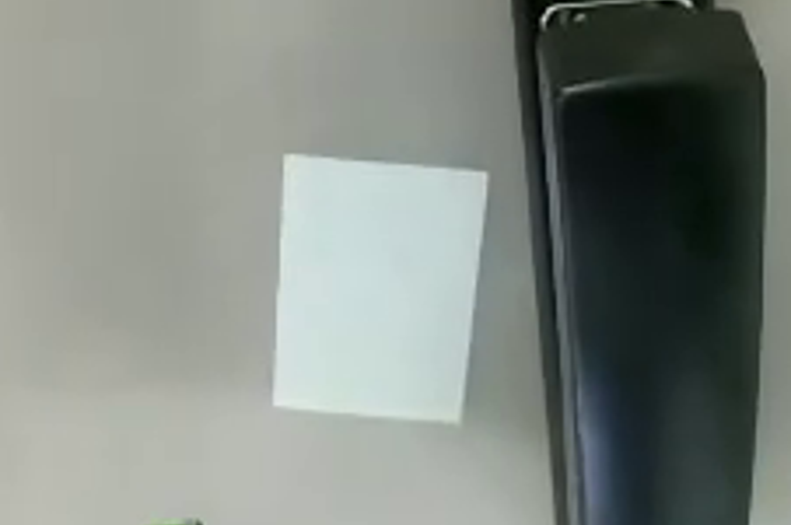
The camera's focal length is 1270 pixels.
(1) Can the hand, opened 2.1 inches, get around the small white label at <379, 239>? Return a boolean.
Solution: true
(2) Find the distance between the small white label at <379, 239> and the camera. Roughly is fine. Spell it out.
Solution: nine inches
